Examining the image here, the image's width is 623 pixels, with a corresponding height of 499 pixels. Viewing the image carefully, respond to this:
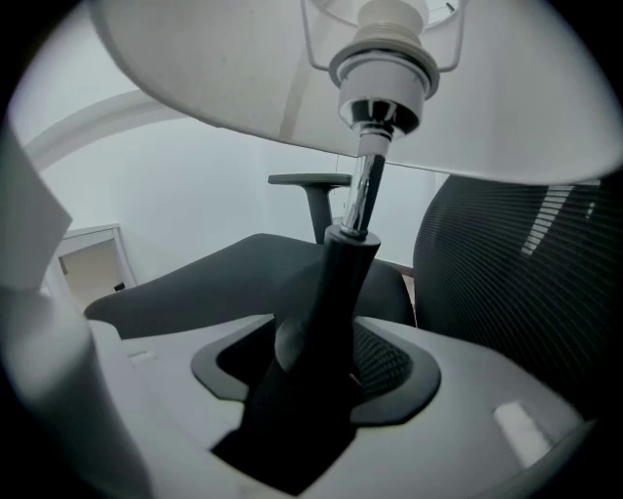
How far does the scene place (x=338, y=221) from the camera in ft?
4.040

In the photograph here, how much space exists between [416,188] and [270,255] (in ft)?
3.249

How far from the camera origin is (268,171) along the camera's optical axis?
941 mm

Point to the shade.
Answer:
[243,78]

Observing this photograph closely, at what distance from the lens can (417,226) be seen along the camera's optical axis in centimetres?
89.8

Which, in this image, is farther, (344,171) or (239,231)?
(344,171)

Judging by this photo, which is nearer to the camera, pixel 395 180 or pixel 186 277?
pixel 186 277

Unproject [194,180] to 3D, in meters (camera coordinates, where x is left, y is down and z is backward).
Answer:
(0.713, -0.385, -0.686)

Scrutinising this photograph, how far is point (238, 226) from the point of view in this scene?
0.905 meters

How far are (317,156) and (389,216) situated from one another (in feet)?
2.453

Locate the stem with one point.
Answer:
(336, 273)

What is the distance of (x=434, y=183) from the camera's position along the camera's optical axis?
2.360 ft

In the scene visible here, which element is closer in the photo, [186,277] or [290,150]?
[186,277]

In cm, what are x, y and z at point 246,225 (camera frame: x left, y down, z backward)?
(45.8, -13.6, -93.9)

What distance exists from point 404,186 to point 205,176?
127.2 cm

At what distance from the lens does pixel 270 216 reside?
1.010m

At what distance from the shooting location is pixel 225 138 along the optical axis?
2.408 ft

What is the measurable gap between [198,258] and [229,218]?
0.322 m

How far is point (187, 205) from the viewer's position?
689 mm
